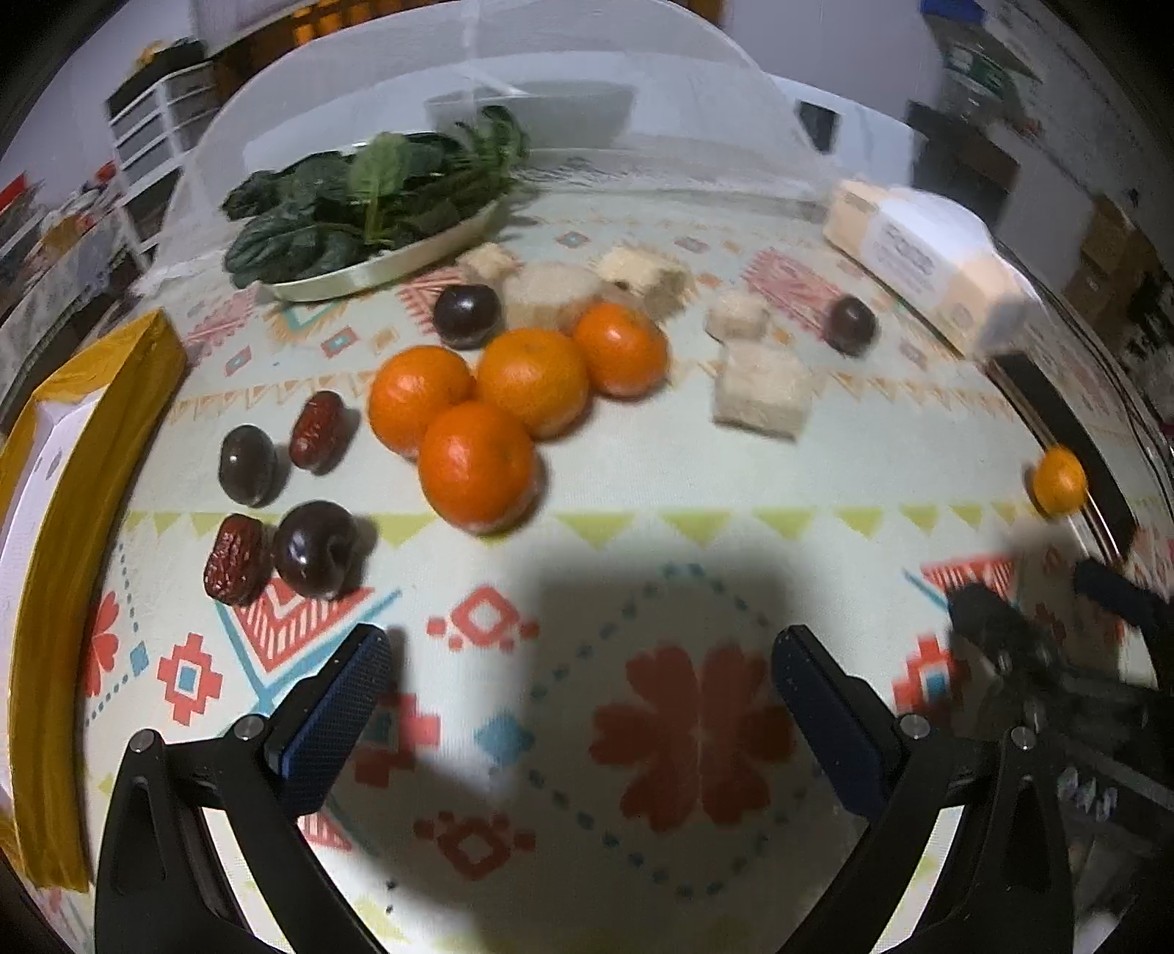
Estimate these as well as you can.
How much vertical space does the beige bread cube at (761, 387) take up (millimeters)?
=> 28 mm
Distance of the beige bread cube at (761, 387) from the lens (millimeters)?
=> 135 mm
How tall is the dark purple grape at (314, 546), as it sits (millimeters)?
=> 24 mm
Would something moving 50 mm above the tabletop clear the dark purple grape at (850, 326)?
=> yep
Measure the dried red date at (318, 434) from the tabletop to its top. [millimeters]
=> 18 mm
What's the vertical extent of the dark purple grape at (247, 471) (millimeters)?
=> 24 mm
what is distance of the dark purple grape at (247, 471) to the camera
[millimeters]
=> 125 mm
